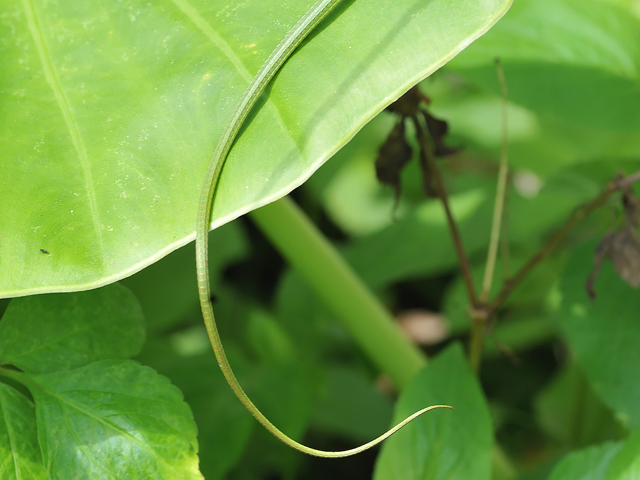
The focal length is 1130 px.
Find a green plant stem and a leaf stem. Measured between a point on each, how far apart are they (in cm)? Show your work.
Green plant stem: pixel (341, 289), depth ≈ 33.8 cm
Leaf stem: pixel (496, 228), depth ≈ 31.3 cm
Gap across the image ≈ 4.9 cm
Depth gap = 33.8 - 31.3 = 2.5 cm
Straight-line distance = √(gap across the image² + depth gap²) = √(4.9² + 2.5²) = 5.5 cm
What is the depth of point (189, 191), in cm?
24.5
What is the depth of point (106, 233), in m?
0.243
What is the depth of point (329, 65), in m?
0.251
